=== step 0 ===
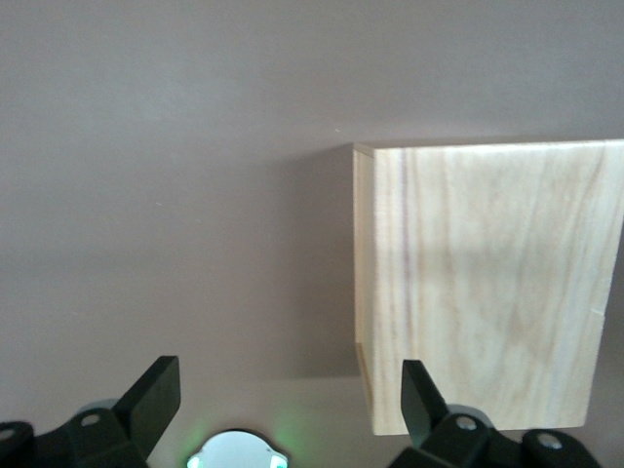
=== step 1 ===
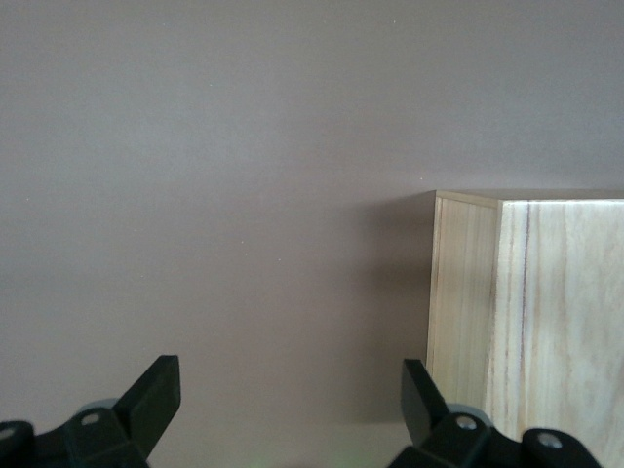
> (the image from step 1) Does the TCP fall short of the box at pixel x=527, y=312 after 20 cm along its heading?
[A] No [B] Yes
B
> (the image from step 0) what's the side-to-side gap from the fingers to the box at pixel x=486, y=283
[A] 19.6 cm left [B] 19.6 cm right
B
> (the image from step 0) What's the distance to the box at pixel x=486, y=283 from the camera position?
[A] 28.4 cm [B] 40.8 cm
B
